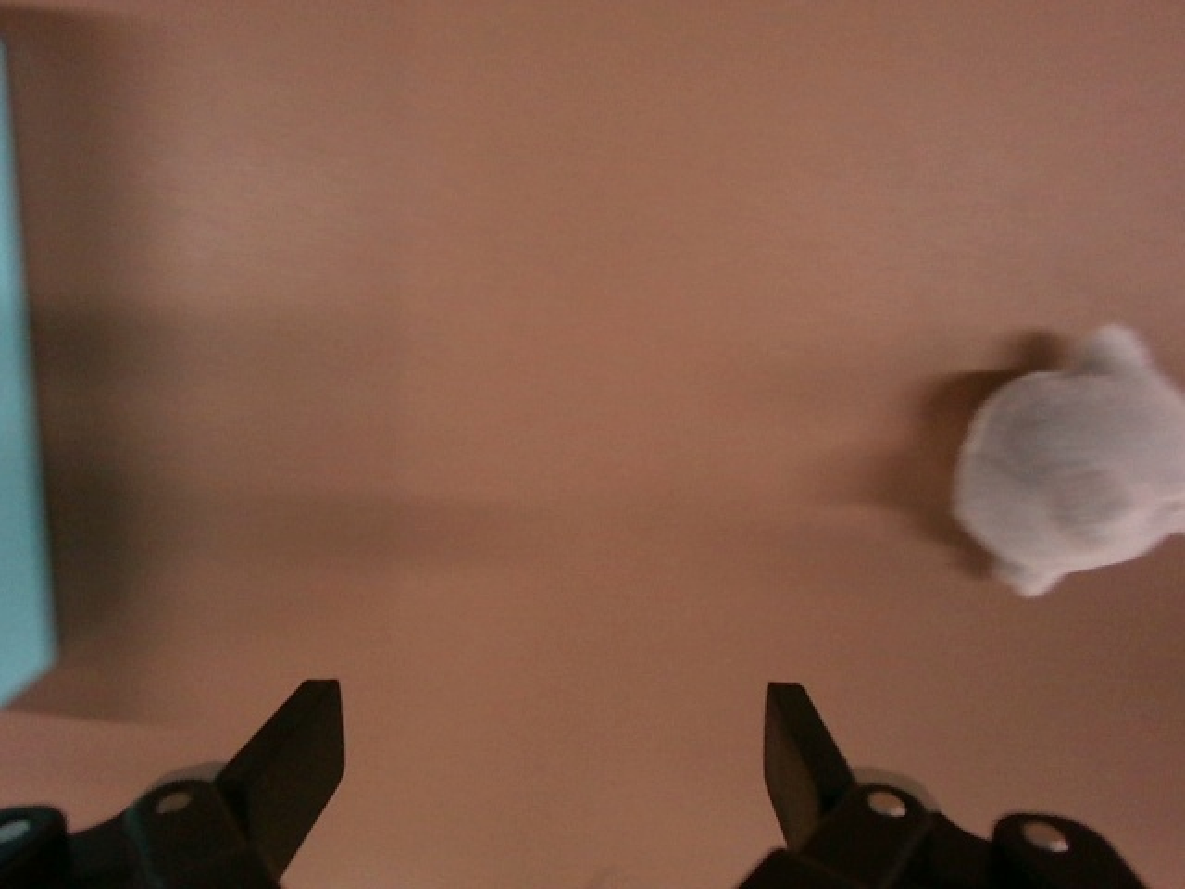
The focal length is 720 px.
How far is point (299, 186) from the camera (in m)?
0.306
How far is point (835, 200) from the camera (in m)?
0.302
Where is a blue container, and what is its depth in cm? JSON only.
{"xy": [26, 597], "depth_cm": 33.3}
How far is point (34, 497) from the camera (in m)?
0.333
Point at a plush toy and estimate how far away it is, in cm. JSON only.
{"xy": [1071, 462], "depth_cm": 26.8}
